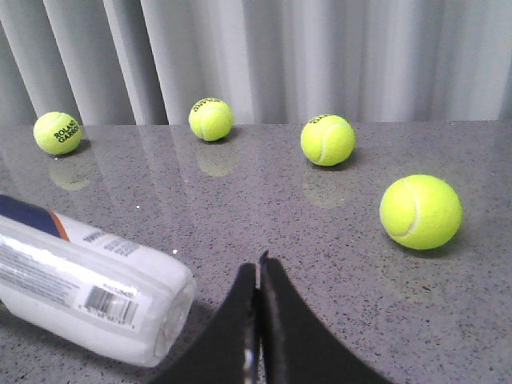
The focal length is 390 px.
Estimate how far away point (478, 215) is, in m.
0.383
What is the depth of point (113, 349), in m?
0.232
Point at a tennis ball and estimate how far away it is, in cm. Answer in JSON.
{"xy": [420, 210], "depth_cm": 32.0}
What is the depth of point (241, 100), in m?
0.661
